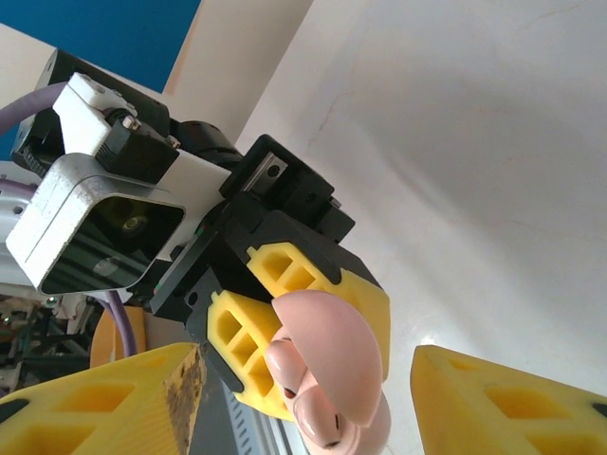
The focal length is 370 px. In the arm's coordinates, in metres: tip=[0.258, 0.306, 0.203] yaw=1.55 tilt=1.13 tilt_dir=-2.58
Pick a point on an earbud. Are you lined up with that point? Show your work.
Earbud: at (287, 369)
Going straight down, the gripper lands at: (318, 361)
Offset right in the picture ~ -0.020 m
Offset up in the picture ~ -0.001 m
Picture right, in the arm's axes = (cos(yaw), sin(yaw)) = (cos(1.55), sin(1.55)) = (0.021, 1.000)
Picture up, in the arm's axes = (-sin(yaw), cos(yaw)) = (-1.000, 0.021)
Move = offset right * picture right + offset up * picture up = -0.020 * (0.021, 1.000) + (-0.001) * (-1.000, 0.021) = (0.001, -0.020) m
Target = tip + move = (0.258, 0.306) + (0.001, -0.020) = (0.259, 0.286) m
Length of the move = sqrt(0.001**2 + (-0.020)**2) = 0.02002 m
Lined up (within 0.02 m)? 0.02002 >= 0.02, so no
